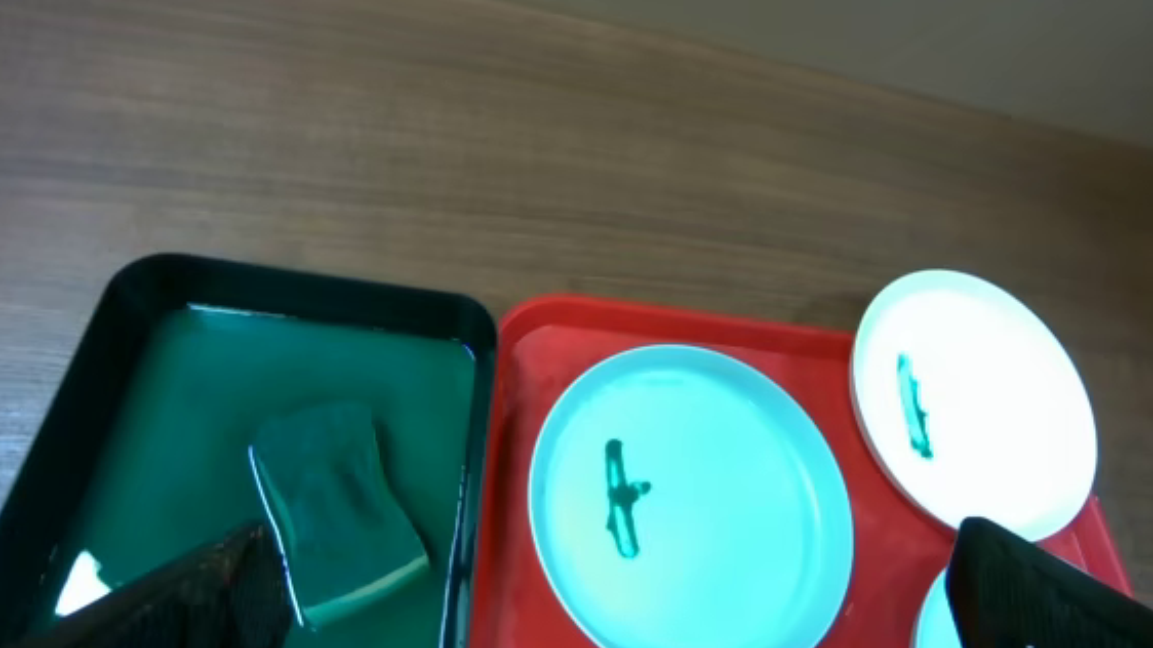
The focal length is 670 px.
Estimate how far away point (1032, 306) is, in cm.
54.4
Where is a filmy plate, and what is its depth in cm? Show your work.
Location: (692, 530)
Edge pixels: (530, 515), (850, 515)
Size in the image = 850 − 530 = 320 px
True size ≈ 18.1 cm
Depth = focal length × true size ÷ size in the image = 670 × 18.1 ÷ 320 = 37.9 cm
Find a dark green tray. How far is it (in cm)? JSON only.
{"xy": [222, 345], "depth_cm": 34.3}
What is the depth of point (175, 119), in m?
0.407
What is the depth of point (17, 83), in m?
0.390
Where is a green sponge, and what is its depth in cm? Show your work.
Location: (351, 544)
Edge pixels: (304, 410), (368, 603)
Size in the image = √((368 − 304)² + (603 − 410)²) = 203 px
True size ≈ 9.6 cm
Depth = focal length × true size ÷ size in the image = 670 × 9.6 ÷ 203 = 31.7 cm
